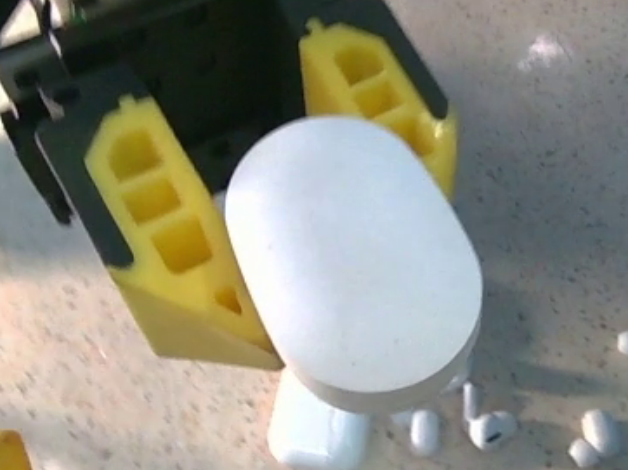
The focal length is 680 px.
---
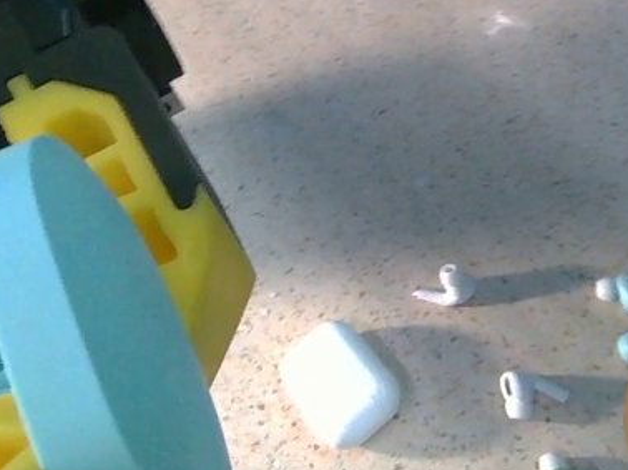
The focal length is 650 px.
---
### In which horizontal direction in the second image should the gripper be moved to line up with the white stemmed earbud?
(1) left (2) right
(2)

